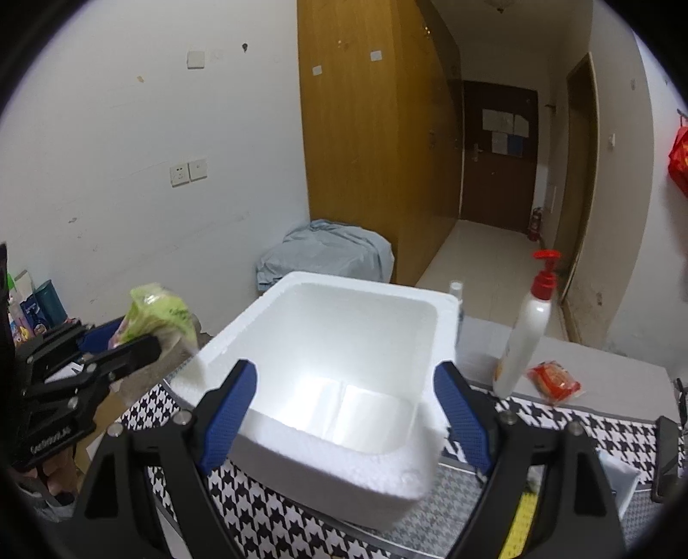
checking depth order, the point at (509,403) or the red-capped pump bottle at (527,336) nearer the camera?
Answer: Looks like the red-capped pump bottle at (527,336).
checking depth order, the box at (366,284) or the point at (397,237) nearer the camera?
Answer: Looks like the box at (366,284).
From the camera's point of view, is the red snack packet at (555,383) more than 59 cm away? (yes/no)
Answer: No
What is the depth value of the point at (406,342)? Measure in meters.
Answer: The depth is 0.24 m.
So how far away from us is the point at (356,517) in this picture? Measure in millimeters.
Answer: Somewhere near 149 mm.
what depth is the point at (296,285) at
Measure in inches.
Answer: Around 10 in.
